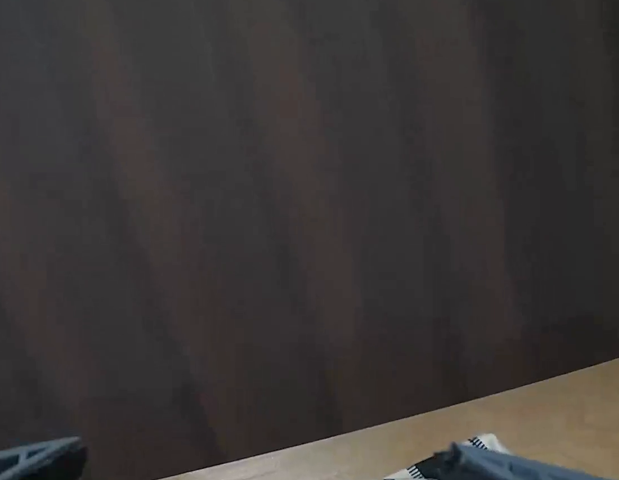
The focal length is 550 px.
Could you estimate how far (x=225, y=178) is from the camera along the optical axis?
0.78 m

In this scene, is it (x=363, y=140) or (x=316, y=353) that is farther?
(x=316, y=353)

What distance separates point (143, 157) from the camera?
0.77 metres

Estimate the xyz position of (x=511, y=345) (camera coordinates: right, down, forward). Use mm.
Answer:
(334, 169, 891)

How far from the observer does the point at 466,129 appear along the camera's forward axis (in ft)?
2.59

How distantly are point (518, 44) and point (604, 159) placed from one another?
219 mm

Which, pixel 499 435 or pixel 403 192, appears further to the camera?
pixel 403 192

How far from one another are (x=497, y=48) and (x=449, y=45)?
6.8 cm

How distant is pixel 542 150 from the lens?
0.81 meters

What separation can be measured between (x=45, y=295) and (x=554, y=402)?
750mm

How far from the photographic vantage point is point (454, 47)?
2.493ft

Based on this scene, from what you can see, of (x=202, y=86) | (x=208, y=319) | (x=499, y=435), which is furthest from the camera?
(x=208, y=319)

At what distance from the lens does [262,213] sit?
802mm

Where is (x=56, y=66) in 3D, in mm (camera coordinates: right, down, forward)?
(-343, -243, 722)

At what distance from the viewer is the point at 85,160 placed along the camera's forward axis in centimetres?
76.1

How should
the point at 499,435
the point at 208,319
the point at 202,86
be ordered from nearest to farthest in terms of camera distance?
1. the point at 499,435
2. the point at 202,86
3. the point at 208,319

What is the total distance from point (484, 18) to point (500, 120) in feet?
0.46

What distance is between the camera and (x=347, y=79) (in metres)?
0.76

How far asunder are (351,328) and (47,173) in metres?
0.52

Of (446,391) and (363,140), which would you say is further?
(446,391)

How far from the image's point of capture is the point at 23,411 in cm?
86.8

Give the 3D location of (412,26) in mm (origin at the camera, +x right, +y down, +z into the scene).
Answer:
(140, -288, 747)

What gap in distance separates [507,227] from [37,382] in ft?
2.62
